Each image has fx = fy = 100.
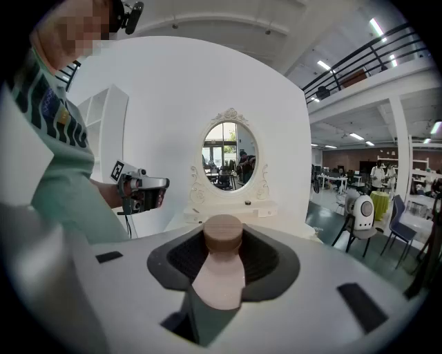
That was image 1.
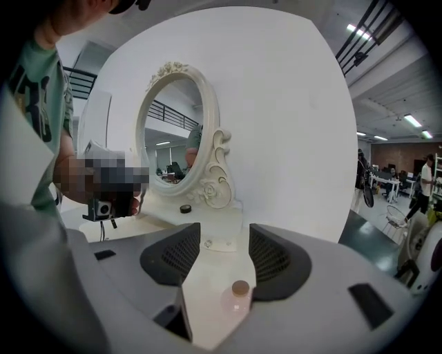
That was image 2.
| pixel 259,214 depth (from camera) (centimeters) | 39.1 |
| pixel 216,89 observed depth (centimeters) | 35.4 |
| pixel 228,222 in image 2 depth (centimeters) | 35.7 |
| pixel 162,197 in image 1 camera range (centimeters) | 27.0 |
